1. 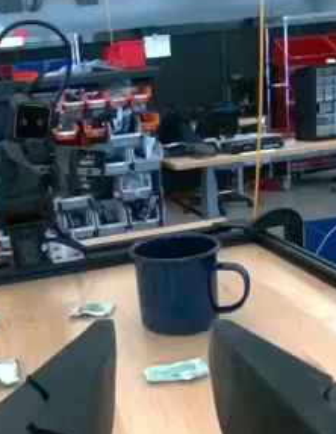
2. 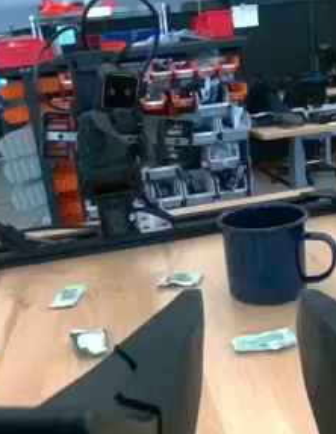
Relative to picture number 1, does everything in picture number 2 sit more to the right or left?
Right.

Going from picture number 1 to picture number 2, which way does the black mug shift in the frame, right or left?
Right.

